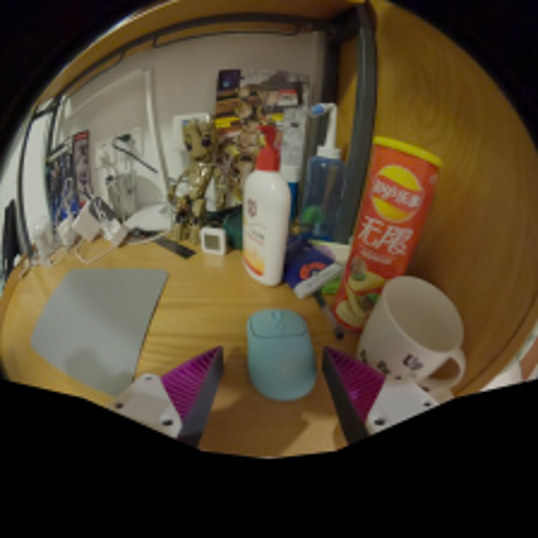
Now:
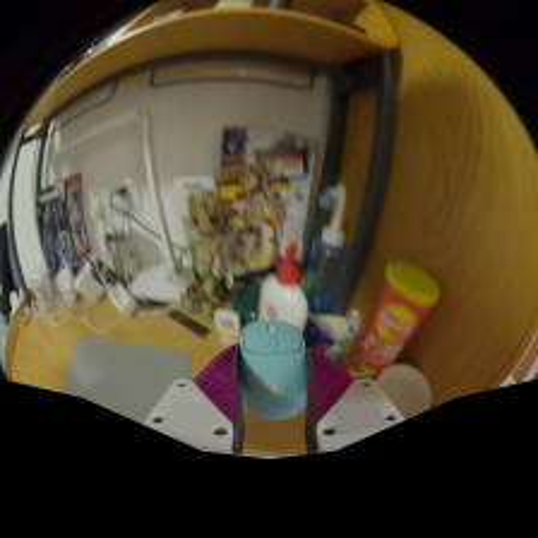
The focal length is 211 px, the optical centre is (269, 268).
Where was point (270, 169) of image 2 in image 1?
[263, 100]
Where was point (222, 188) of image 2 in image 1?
[217, 120]
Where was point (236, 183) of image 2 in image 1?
[231, 115]
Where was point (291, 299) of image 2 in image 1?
[272, 186]
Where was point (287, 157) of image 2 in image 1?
[280, 90]
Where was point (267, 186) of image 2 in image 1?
[262, 115]
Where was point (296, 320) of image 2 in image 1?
[277, 208]
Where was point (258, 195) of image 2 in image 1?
[252, 124]
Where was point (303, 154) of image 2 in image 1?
[297, 89]
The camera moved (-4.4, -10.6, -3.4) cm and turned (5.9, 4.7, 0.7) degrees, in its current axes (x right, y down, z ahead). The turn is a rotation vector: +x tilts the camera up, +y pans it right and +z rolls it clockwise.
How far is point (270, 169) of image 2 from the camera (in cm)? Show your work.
Same point in image 1: (263, 100)
Lens distortion: too large to triangulate
Estimated depth ≈ 38.5 cm
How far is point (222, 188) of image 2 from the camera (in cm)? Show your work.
Same point in image 1: (217, 120)
Lens distortion: too large to triangulate
Estimated depth ≈ 39.1 cm
